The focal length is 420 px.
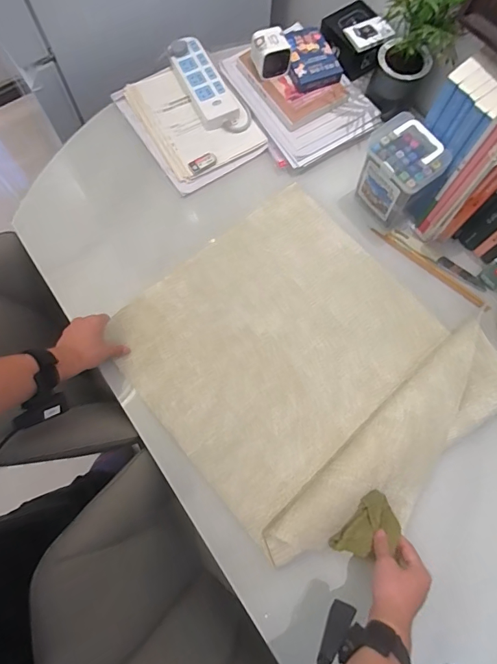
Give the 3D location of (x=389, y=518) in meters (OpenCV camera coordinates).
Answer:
(0.212, 0.280, 0.634)

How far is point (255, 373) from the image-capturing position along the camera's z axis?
73.6 cm

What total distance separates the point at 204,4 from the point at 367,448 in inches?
44.11

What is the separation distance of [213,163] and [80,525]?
0.681 meters

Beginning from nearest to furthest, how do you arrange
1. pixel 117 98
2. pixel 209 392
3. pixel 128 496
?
1. pixel 128 496
2. pixel 209 392
3. pixel 117 98

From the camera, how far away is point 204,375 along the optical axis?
2.418 feet

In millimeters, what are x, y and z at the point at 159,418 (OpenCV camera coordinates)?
(-150, 145, 700)

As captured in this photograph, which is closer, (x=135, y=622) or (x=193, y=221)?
(x=135, y=622)

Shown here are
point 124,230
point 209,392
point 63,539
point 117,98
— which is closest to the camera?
point 63,539

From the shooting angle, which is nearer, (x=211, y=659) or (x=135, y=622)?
(x=135, y=622)

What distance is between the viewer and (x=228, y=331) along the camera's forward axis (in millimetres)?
758

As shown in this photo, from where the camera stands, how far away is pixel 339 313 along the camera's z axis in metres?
0.771

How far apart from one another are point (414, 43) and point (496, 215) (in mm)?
345

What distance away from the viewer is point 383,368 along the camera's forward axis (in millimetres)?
744

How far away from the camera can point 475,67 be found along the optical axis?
0.605 metres

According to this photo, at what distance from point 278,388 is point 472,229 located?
464 mm

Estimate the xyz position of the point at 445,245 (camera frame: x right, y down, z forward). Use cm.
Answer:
(38.3, -16.9, 81.3)

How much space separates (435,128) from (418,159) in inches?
2.14

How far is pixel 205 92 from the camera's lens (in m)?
0.867

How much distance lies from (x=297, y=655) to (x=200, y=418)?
1.182 feet

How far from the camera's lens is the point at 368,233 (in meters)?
0.818

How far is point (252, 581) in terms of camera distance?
2.105ft

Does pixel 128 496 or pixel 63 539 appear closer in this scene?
pixel 63 539
